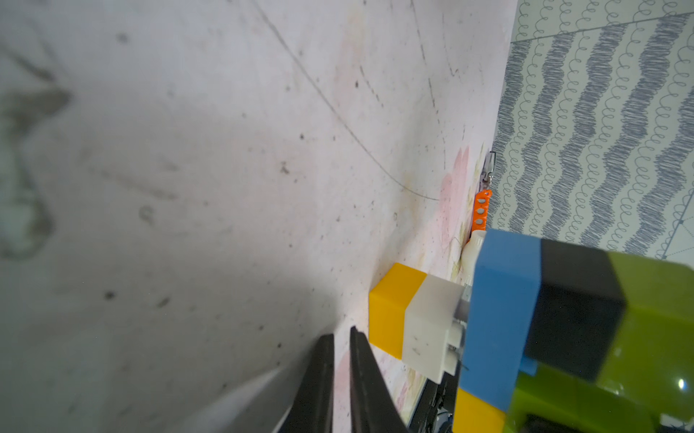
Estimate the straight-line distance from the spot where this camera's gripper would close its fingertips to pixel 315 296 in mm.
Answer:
26

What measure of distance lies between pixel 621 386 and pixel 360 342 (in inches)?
3.16

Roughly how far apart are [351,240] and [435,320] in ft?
0.16

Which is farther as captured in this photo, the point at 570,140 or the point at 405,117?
the point at 570,140

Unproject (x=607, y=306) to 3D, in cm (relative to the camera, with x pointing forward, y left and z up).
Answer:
(7.0, -7.7, -2.6)

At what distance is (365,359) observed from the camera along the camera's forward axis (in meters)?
0.08

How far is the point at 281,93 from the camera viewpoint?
6.0cm

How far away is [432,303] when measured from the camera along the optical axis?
11.3 centimetres

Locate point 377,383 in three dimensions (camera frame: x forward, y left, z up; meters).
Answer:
(0.069, -0.010, -0.046)

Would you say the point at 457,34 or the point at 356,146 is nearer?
the point at 356,146

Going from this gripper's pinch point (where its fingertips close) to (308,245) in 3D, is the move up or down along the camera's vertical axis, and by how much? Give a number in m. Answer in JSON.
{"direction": "up", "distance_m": 0.040}

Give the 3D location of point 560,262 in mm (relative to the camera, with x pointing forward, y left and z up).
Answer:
(84, -76, -17)

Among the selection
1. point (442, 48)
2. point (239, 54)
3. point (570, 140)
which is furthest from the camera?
point (570, 140)

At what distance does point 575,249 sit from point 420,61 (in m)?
0.10

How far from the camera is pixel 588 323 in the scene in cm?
7.4

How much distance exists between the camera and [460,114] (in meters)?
0.20

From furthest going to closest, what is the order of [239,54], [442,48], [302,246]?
[442,48] > [302,246] > [239,54]

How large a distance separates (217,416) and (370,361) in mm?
44

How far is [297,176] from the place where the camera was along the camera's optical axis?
0.226ft

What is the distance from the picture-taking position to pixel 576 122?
1.360ft

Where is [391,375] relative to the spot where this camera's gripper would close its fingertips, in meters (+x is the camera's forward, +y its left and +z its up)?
(0.083, -0.037, -0.063)

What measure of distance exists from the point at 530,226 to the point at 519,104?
8.93 inches

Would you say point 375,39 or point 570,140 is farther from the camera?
point 570,140

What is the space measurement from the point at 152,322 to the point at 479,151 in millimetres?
355

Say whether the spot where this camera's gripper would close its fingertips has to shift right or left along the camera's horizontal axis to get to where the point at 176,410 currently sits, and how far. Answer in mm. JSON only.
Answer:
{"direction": "left", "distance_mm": 36}

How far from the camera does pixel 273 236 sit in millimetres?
66

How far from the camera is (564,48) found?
39.8 cm
